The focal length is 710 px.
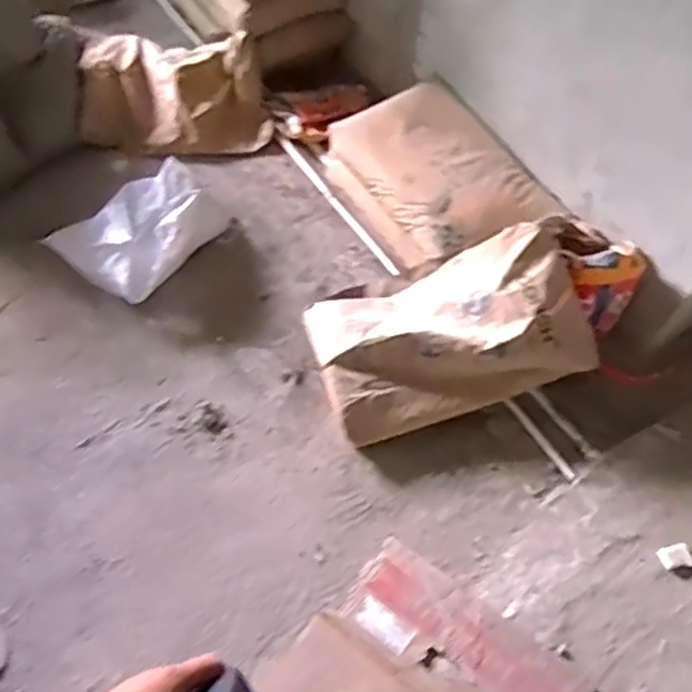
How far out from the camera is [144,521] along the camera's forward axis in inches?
62.69

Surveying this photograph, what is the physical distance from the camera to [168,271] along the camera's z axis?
198.1cm

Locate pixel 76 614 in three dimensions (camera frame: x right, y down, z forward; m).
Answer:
(-0.571, 0.568, 1.466)

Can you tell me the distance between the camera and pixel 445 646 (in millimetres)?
1467

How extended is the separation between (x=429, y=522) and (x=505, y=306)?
548 mm

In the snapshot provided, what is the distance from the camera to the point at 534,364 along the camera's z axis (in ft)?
5.702

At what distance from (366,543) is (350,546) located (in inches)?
1.50

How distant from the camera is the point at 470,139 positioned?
2.051 meters

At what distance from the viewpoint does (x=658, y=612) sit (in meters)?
1.530

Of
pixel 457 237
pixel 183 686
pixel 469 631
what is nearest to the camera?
pixel 183 686

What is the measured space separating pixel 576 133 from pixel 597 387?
0.684 meters

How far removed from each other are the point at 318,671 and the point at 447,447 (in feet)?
1.963

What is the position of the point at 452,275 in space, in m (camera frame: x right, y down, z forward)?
(0.273, -0.181, 1.822)

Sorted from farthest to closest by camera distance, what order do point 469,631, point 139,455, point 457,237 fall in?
point 457,237 → point 139,455 → point 469,631

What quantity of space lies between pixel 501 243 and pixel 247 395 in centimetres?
74.6

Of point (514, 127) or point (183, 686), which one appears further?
point (514, 127)

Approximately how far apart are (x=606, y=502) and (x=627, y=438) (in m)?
0.200

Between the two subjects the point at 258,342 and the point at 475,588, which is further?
the point at 258,342

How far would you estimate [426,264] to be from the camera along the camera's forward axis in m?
1.880

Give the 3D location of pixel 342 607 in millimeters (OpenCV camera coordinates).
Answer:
(-8, 571, 1519)

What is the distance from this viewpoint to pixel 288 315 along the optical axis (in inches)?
77.97

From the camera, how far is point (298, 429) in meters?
1.759

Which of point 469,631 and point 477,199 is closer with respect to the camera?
point 469,631
